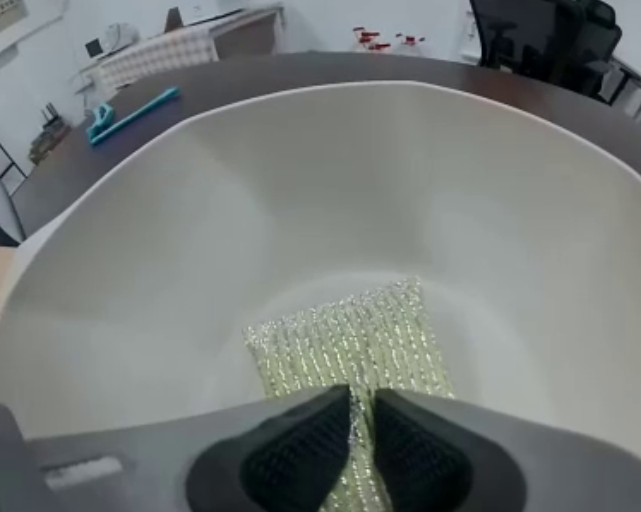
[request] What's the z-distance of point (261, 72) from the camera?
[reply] 42.8 centimeters
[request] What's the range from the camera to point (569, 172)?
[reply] 9.2 centimeters
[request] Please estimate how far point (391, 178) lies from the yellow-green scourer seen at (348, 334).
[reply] 9.2 centimeters
